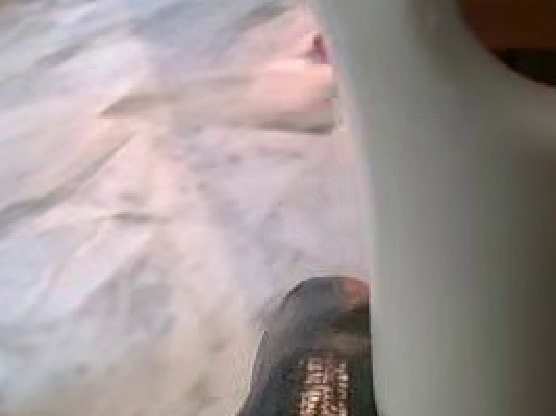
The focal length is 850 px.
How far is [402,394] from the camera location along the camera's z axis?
61 mm

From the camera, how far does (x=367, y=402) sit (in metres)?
0.066

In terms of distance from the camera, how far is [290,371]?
0.070m

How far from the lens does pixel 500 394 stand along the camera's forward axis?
2.24 inches

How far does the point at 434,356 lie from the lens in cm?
5.8
